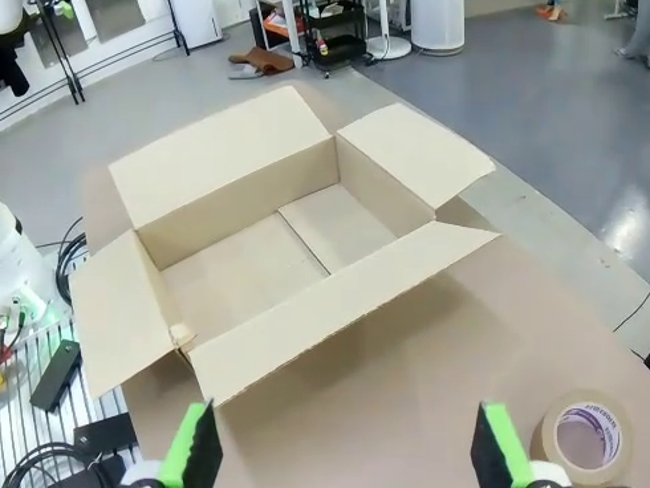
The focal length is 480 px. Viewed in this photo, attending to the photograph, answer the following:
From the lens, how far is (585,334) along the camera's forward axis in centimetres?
55.0

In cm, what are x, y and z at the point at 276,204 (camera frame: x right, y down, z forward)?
(-8.0, -6.5, 78.0)

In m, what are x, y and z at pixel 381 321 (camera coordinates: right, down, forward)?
(0.074, 0.101, 0.614)

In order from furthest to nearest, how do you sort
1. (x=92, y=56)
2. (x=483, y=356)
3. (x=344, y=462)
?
(x=92, y=56) → (x=483, y=356) → (x=344, y=462)

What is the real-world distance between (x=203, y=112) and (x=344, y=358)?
270.3 cm

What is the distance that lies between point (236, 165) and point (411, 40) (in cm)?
296.5

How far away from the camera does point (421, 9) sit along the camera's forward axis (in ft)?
9.65

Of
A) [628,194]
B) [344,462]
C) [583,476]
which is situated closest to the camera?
[583,476]

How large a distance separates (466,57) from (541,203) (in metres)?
1.58

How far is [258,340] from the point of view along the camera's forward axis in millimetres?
467

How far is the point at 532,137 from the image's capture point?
2369 millimetres

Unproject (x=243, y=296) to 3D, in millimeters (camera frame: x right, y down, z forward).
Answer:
(-117, 75, 672)

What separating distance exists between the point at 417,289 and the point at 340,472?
0.27 meters

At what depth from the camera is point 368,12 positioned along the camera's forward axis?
11.233 ft

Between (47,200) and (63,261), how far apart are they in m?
1.95

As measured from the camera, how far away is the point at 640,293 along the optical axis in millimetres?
1593

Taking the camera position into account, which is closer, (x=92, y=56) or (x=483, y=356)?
(x=483, y=356)

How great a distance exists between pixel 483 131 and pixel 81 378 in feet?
7.49

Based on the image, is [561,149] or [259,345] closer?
[259,345]

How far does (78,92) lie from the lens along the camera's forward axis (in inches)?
137.94

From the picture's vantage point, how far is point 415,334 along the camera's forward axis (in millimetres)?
592

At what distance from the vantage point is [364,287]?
483 millimetres

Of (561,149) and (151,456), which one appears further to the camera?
(561,149)
